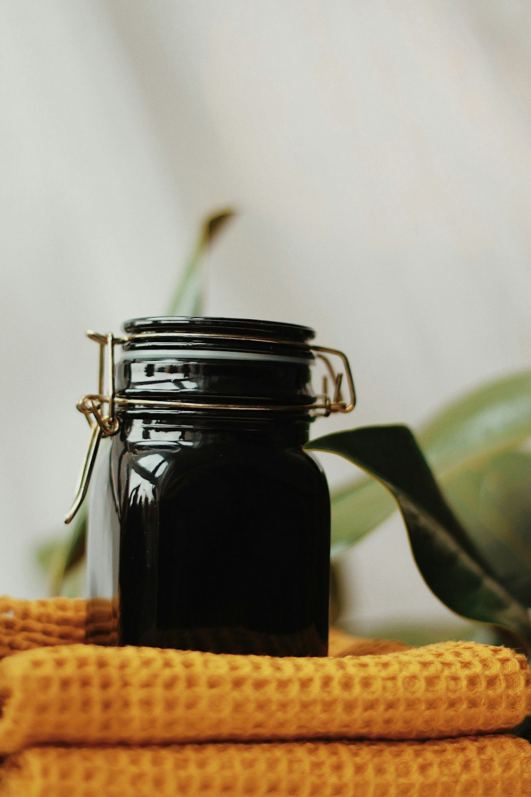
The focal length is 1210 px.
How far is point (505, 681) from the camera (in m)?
0.416
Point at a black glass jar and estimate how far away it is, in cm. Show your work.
Position in the image: (211, 489)
Edges: (204, 320), (216, 652)
Apparent span = √((216 − 204)² + (652 − 320)²) = 332 px
Actual span ≈ 11.6 cm
Depth = focal length × actual span ÷ apparent span = 1210 × 11.6 ÷ 332 = 42.3 cm
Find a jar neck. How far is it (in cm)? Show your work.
Position in the image: (215, 428)
Edges: (121, 425), (309, 430)
Apparent span = √((309 − 121)² + (430 − 425)²) = 188 px
Actual span ≈ 6.6 cm
Depth = focal length × actual span ÷ apparent span = 1210 × 6.6 ÷ 188 = 42.5 cm
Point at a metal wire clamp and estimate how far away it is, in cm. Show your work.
Position in the image: (110, 397)
Edges: (79, 409), (349, 368)
Apparent span = √((349 − 79)² + (409 − 368)²) = 273 px
Actual span ≈ 10.2 cm
Depth = focal length × actual span ÷ apparent span = 1210 × 10.2 ÷ 273 = 45.2 cm
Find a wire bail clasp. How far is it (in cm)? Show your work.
Position in the image: (96, 414)
Edges: (69, 522), (111, 332)
Apparent span = √((111 − 69)² + (522 − 332)²) = 195 px
Actual span ≈ 7.2 cm
Depth = focal length × actual span ÷ apparent span = 1210 × 7.2 ÷ 195 = 44.7 cm
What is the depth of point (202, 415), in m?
0.421
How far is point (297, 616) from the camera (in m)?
0.426
